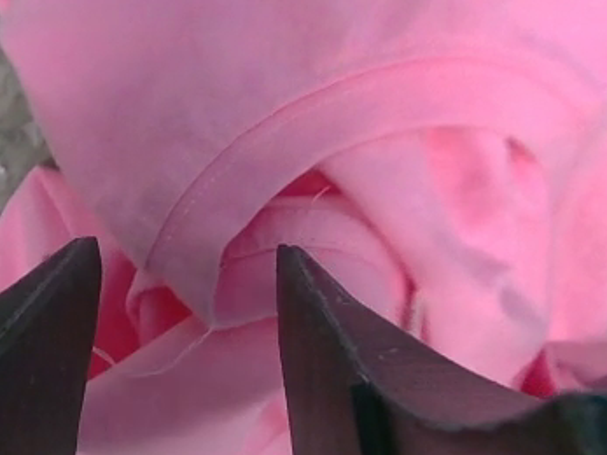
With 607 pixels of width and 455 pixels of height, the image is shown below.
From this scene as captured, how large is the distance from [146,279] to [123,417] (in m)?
0.031

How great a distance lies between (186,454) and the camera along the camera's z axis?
161mm

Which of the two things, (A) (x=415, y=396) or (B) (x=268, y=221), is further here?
(B) (x=268, y=221)

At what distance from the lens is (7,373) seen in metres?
0.083

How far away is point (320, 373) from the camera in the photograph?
9.4 centimetres

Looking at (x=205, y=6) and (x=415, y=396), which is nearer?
(x=415, y=396)

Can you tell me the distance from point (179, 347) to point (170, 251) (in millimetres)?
23

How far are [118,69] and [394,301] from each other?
0.089 metres

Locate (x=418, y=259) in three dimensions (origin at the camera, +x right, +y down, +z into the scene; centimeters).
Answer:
(2.8, 0.8, 17.6)

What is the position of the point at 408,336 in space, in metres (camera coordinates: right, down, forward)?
(0.014, 0.015, 0.097)

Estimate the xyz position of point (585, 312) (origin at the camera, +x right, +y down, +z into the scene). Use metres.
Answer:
(0.109, 0.032, 0.286)

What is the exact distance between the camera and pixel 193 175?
0.155 meters

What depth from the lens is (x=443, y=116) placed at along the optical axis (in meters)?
0.171

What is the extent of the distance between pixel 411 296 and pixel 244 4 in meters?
0.085

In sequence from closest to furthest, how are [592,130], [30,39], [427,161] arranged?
[30,39] < [427,161] < [592,130]

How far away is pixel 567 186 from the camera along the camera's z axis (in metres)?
0.229

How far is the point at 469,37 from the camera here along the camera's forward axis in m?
0.171

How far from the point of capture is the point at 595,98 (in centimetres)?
19.7

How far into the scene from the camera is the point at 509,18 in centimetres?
17.5

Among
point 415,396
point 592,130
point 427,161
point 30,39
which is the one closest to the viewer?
point 415,396

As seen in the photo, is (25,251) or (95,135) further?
(25,251)

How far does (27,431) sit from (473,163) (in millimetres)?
128
